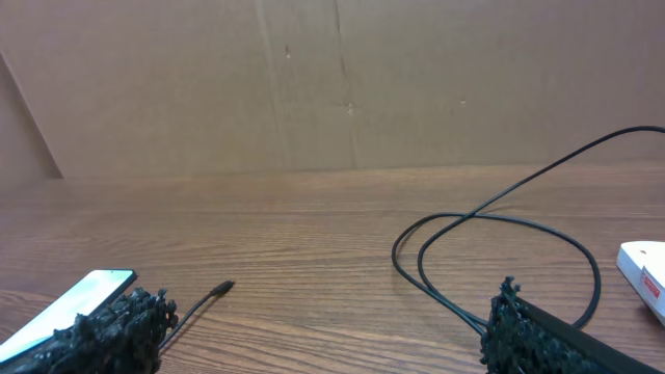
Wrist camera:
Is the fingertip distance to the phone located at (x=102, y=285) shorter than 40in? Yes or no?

yes

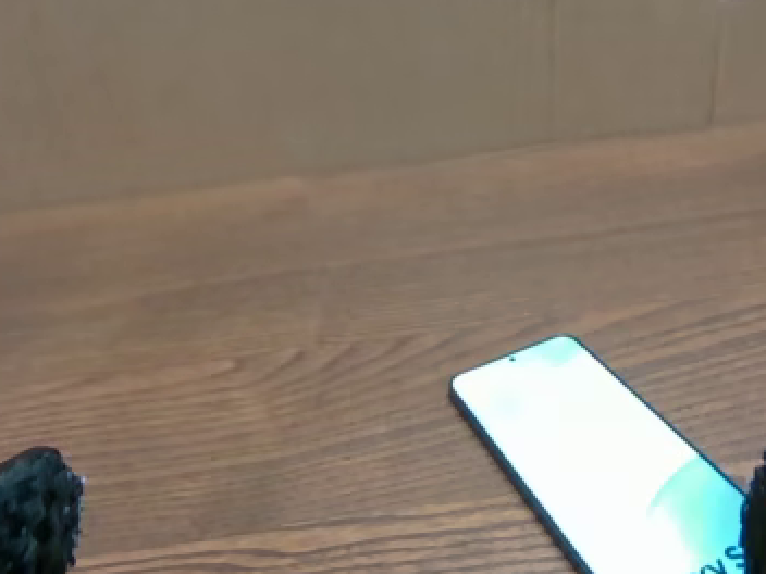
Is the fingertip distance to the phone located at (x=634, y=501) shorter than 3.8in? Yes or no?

no

